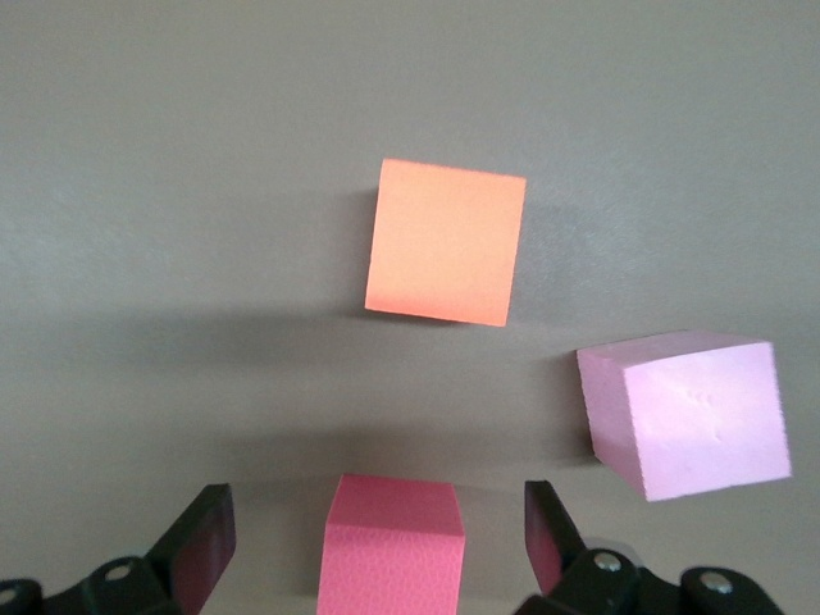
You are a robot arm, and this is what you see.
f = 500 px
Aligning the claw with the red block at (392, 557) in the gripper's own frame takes 3 mm right and 49 mm down.
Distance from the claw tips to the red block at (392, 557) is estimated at 62 mm.
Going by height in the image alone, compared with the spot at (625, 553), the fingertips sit higher.
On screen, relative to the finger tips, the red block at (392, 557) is lower.
